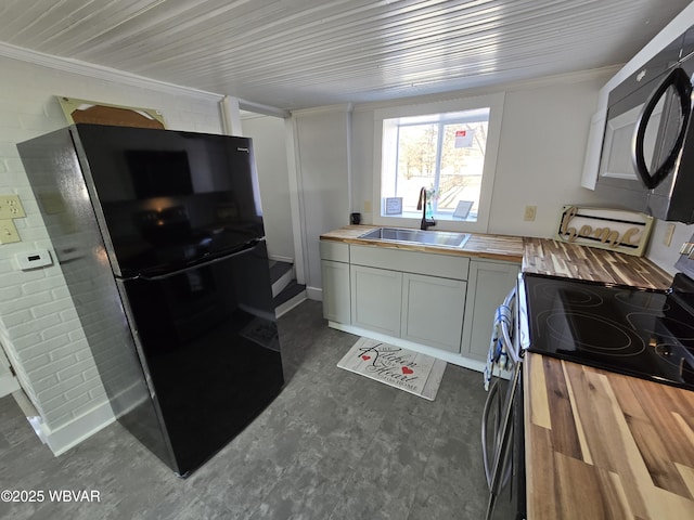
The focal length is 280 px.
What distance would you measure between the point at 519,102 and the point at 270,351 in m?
2.61

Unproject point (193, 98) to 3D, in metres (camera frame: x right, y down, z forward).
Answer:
(-1.17, -1.23, 2.15)

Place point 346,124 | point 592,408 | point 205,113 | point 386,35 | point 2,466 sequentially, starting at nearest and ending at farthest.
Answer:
1. point 592,408
2. point 386,35
3. point 2,466
4. point 205,113
5. point 346,124

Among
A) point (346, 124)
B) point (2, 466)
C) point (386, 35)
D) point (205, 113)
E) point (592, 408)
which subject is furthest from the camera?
point (346, 124)

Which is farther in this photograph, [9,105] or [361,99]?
[361,99]

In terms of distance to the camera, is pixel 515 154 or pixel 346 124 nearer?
pixel 515 154

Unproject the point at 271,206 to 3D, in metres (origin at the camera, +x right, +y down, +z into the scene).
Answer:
(-1.02, -0.72, 3.82)

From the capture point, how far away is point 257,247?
1.73 m

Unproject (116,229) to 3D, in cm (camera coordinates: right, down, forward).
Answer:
(-93, -12, 114)

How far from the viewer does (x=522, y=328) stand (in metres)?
1.02

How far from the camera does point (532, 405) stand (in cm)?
68

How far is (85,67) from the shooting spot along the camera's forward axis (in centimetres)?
157

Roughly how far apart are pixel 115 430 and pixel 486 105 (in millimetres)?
3532

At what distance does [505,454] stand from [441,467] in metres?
0.78

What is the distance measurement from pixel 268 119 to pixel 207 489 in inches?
139

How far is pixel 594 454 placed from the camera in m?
0.56

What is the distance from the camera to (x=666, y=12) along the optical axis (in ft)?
3.78

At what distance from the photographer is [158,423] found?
141 cm

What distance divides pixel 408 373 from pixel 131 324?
184 cm

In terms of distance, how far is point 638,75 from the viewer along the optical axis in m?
1.14

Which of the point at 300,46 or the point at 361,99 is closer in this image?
the point at 300,46

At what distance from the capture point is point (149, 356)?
129cm

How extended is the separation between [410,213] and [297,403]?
2022 mm
